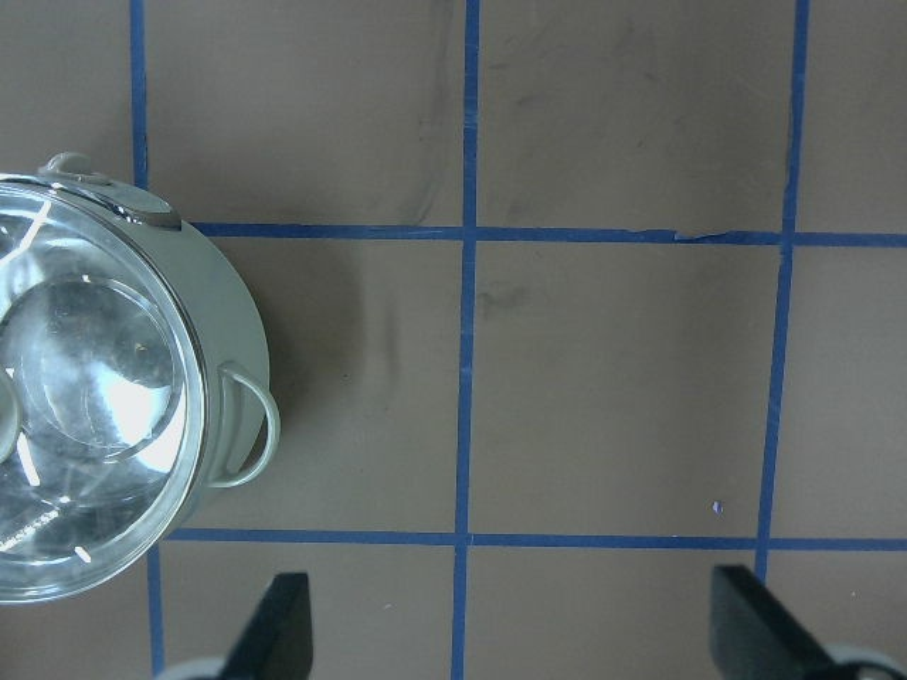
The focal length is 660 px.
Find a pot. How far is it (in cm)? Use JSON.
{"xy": [136, 403], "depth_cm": 45.1}
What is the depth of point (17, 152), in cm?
48.0
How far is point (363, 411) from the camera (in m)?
0.505
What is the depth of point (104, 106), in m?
0.476
